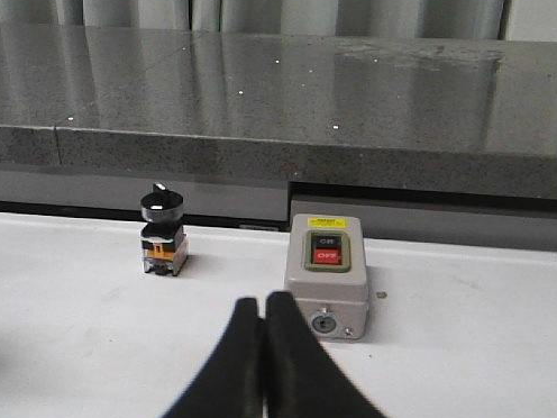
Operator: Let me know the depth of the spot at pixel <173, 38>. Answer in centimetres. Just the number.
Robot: 97.9
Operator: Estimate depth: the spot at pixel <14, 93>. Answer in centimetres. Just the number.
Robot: 61.9
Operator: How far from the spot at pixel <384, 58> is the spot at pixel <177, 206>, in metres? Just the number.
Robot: 0.525
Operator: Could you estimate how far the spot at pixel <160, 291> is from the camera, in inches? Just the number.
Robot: 17.7
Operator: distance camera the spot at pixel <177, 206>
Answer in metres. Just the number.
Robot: 0.450
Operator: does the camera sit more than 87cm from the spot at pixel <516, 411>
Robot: no
